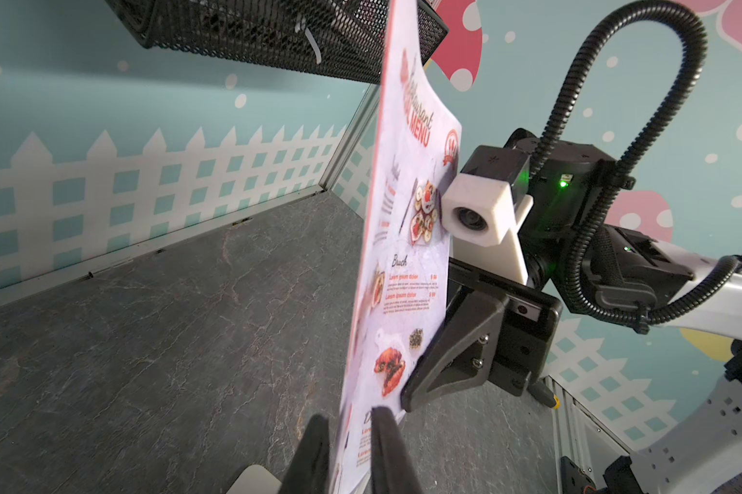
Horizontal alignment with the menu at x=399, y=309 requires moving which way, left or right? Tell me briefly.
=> Relative to the end effector, the menu at x=399, y=309 falls on the right.
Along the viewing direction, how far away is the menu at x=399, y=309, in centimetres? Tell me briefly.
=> From where the picture was taken, the menu at x=399, y=309 is about 16.6 centimetres away.
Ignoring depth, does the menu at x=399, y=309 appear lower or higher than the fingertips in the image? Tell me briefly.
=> In the image, the menu at x=399, y=309 appears higher than the fingertips.
